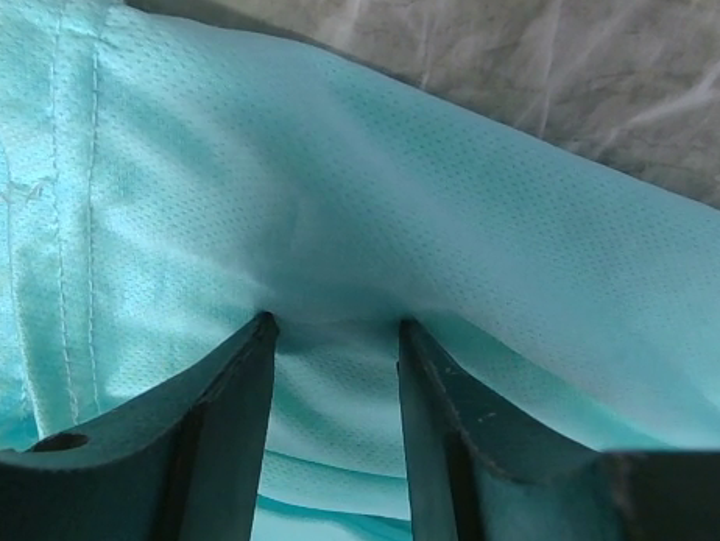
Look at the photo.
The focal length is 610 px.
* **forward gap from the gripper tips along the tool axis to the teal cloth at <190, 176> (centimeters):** 1.1
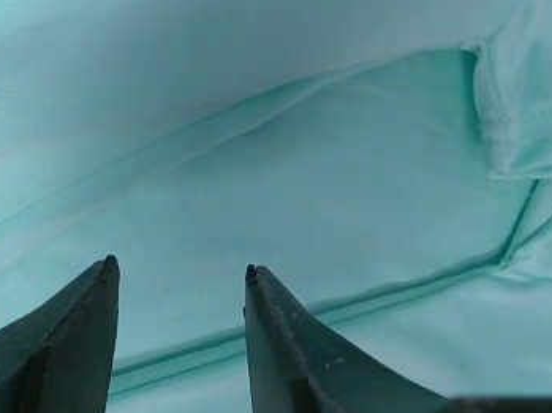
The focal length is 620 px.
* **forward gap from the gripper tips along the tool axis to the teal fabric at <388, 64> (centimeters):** 7.1
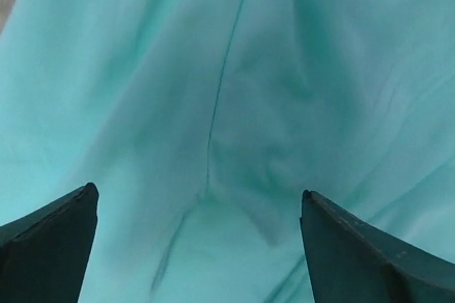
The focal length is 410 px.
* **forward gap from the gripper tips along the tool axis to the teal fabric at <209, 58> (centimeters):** 6.4
